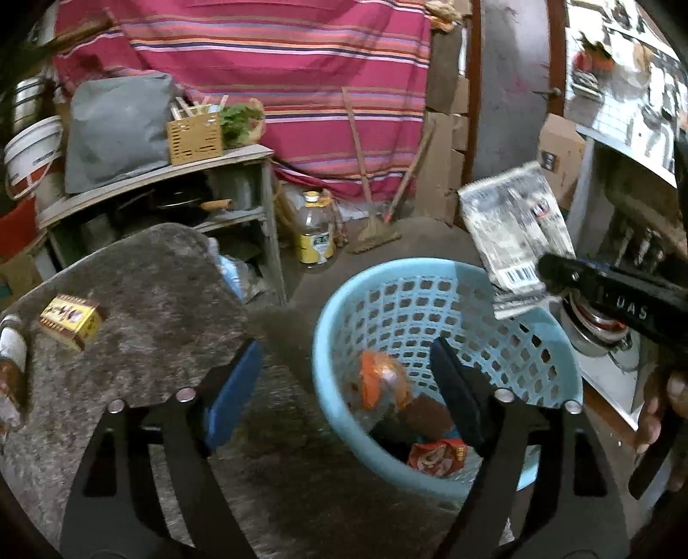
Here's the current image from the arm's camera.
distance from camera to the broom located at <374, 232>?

133.4 cm.

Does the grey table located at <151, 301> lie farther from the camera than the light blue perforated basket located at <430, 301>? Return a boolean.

False

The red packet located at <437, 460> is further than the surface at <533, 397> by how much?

Just about 5.6 cm.

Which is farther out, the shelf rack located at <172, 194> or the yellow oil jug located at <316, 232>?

The more distant is the yellow oil jug.

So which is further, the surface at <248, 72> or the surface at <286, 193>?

That's the surface at <286, 193>.

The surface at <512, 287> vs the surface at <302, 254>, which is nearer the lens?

The surface at <512, 287>, by the look of it.

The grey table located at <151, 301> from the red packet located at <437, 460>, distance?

They're about 39.0 cm apart.

